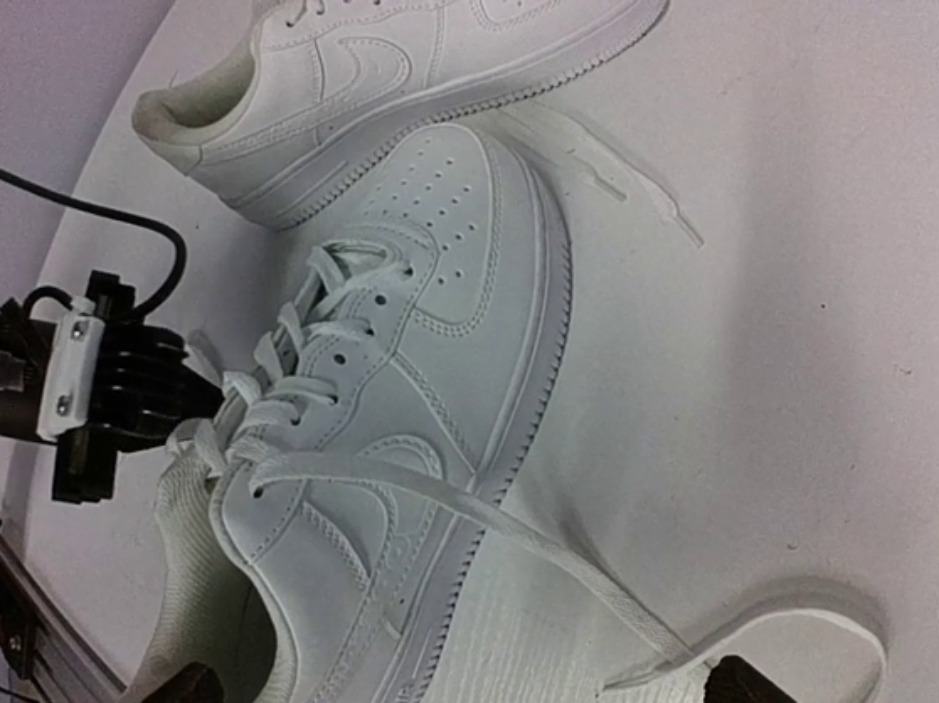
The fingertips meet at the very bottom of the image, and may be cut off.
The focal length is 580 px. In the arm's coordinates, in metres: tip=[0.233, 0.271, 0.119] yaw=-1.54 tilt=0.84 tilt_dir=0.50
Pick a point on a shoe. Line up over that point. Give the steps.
Shoe: at (330, 79)
Where the gripper would land: (622, 619)
Error right in the image: about -0.096 m
Error up in the image: about 0.234 m
Image right, in the arm's axes = (cos(yaw), sin(yaw)) = (cos(-1.54), sin(-1.54)) = (0.031, -1.000)
Image up, in the arm's axes = (-sin(yaw), cos(yaw)) = (1.000, 0.031)
Move = error right * image right + error up * image up = -0.096 * (0.031, -1.000) + 0.234 * (1.000, 0.031) = (0.231, 0.103) m
New position = tip + move = (0.233, 0.271) + (0.231, 0.103) = (0.464, 0.374) m
Distance to move = sqrt(0.231^2 + 0.103^2) = 0.253 m
Lined up already (within 0.02 m)? 0.253 >= 0.02, so no
